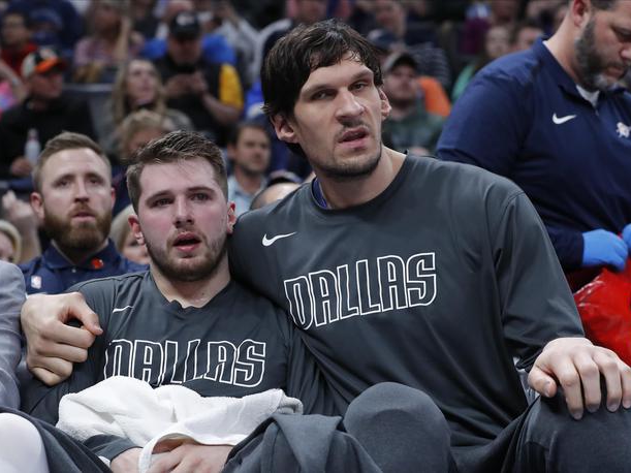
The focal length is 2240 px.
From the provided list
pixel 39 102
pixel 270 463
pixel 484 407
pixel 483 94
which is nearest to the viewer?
pixel 270 463

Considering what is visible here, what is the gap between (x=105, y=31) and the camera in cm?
1590

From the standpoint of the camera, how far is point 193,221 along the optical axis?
18.1 feet

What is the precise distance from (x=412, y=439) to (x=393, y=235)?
1046 millimetres

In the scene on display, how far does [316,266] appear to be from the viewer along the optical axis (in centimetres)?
540

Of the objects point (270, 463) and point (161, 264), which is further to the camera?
point (161, 264)

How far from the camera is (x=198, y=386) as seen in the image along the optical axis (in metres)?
5.31

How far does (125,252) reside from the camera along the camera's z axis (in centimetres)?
904

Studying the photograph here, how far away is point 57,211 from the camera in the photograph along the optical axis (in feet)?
25.3

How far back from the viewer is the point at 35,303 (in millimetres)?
5511

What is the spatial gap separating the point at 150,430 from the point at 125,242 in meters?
4.16

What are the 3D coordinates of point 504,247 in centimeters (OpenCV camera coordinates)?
(43, 2, 506)

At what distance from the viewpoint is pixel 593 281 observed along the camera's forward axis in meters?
6.50

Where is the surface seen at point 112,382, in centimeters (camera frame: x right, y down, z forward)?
(-47, 33, 512)

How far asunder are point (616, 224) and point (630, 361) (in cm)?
78

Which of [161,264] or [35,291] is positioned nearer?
[161,264]

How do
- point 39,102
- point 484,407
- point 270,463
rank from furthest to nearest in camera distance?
point 39,102, point 484,407, point 270,463

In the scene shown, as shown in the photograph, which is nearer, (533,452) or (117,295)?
(533,452)

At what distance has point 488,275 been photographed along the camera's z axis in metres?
5.12

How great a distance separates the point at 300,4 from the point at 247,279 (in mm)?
9810

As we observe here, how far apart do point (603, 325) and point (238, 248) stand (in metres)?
1.19

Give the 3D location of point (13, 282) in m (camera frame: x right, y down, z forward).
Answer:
(-0.78, 0.12, 5.75)

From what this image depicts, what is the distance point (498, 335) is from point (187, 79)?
898 centimetres
